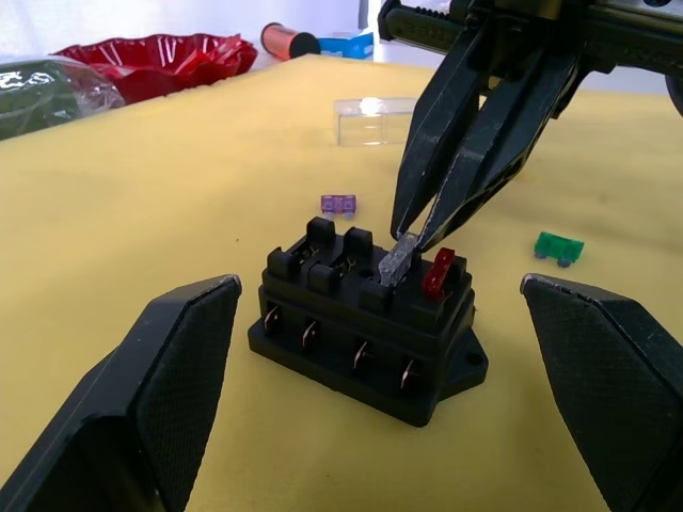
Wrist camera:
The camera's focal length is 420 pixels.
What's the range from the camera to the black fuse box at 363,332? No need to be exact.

12 cm

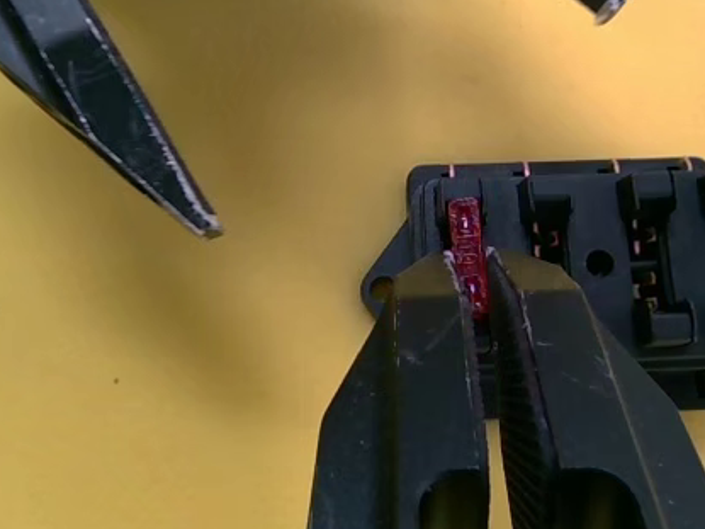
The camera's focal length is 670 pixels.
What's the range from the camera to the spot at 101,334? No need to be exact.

12 cm

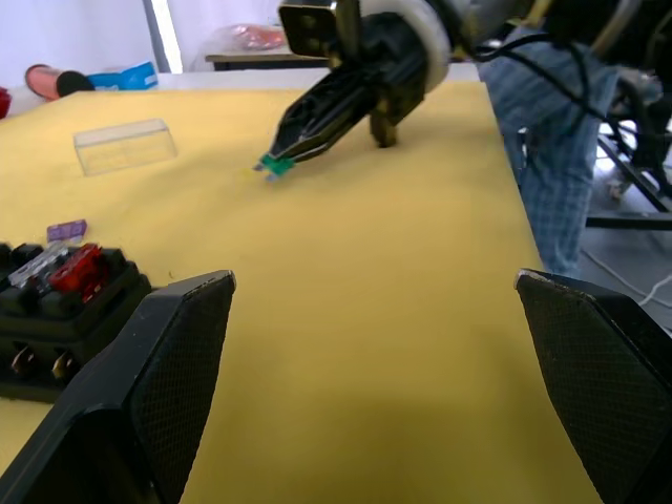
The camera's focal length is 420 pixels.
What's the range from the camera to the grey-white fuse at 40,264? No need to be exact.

14 cm

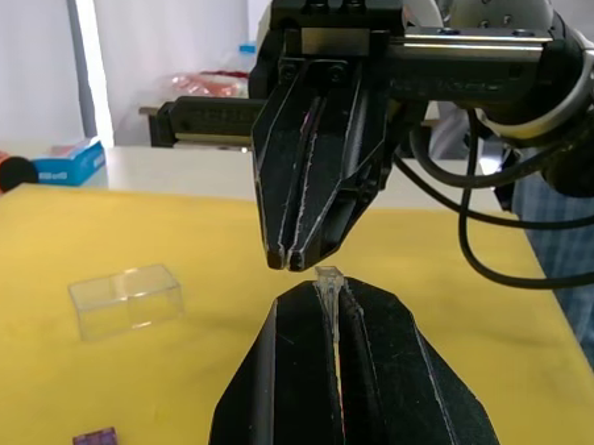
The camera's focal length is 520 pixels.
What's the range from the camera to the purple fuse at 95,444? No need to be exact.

23 cm

